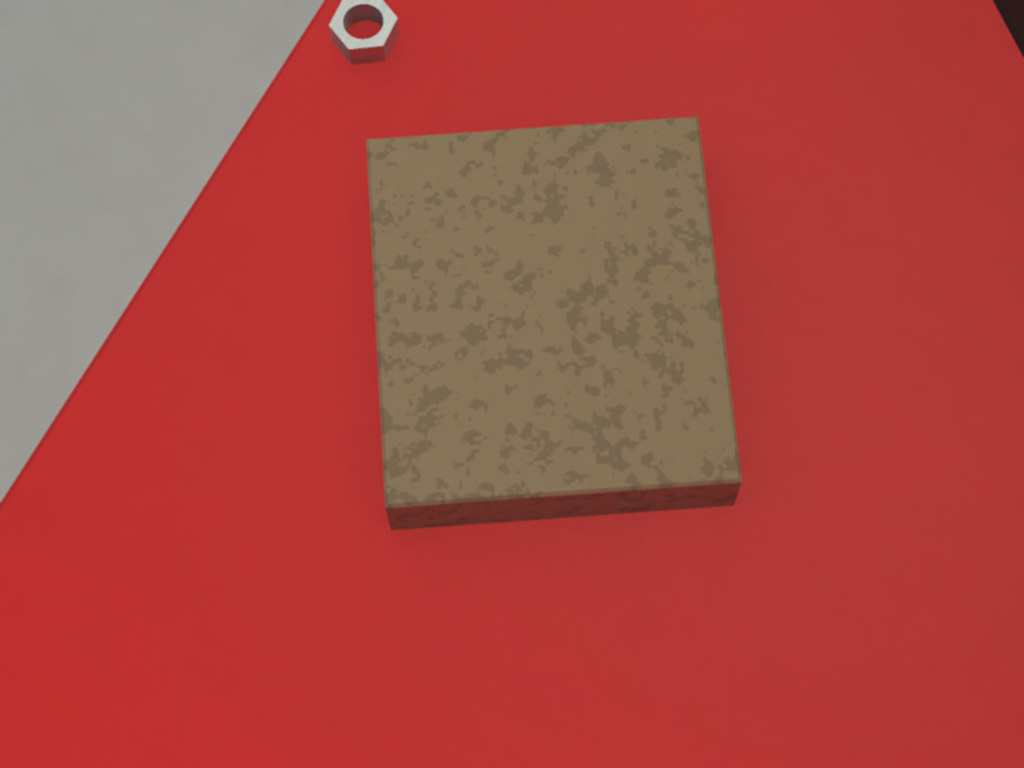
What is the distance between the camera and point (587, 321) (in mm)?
468

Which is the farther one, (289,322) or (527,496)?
(289,322)

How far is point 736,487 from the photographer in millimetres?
457

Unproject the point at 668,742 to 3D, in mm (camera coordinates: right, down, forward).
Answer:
(37, 85, 452)

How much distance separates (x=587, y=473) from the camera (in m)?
0.454

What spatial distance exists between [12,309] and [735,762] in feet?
3.747

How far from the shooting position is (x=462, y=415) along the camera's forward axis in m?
0.459

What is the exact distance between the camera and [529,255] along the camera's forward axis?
1.555ft

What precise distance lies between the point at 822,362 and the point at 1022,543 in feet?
0.219

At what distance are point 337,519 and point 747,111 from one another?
0.510 ft

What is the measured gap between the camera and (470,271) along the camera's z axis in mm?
473

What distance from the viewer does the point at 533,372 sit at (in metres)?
0.463

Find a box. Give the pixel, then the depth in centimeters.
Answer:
(548,325), 46.7 centimeters

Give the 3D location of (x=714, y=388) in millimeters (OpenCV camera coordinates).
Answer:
(49, 1, 461)

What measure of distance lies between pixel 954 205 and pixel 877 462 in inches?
2.96

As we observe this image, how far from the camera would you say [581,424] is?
458 millimetres
